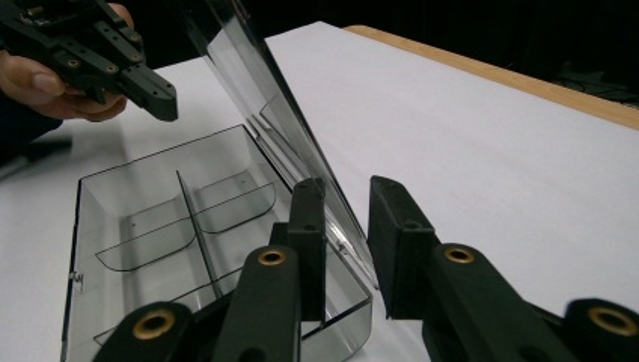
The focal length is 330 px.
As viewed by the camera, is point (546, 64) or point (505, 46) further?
point (546, 64)

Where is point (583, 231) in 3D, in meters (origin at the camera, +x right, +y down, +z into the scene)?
(0.169, 0.032, 0.208)

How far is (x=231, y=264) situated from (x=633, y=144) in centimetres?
33.1

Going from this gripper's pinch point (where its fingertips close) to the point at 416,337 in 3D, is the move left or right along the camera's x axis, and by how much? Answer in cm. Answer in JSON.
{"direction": "right", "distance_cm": 4.1}

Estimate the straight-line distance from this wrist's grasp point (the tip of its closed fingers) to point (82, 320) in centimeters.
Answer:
13.8

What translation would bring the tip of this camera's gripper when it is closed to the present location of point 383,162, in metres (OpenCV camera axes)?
(0.047, -0.022, 0.169)

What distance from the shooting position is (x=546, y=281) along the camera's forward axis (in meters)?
0.184

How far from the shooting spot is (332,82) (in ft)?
1.357

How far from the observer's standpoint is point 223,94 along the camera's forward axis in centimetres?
41.9

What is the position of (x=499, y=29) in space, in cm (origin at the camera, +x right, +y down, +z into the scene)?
(73.5, -61.5, 132.2)

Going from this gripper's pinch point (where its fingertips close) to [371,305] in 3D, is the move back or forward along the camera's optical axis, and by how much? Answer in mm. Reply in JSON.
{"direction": "forward", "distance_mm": 24}

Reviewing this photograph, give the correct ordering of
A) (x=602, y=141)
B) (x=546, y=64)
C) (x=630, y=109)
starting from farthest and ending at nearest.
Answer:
1. (x=546, y=64)
2. (x=630, y=109)
3. (x=602, y=141)

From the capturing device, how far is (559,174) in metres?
0.249

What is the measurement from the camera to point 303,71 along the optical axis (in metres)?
0.450

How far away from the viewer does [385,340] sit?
0.168 metres

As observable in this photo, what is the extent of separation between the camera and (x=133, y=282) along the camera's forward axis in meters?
0.208

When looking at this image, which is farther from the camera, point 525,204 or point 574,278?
point 525,204

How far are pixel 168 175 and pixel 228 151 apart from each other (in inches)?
1.95

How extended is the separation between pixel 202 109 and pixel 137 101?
170 mm

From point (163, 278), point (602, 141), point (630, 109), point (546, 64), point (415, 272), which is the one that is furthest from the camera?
point (546, 64)

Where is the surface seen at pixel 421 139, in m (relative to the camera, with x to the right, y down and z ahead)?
(0.094, -0.038, 0.301)

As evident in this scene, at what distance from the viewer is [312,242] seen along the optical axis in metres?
0.075

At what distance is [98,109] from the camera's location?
277mm

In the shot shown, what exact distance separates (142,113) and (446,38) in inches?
54.37

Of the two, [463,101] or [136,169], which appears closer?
[136,169]

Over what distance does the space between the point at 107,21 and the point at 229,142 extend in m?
0.124

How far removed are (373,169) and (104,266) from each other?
20.2 cm
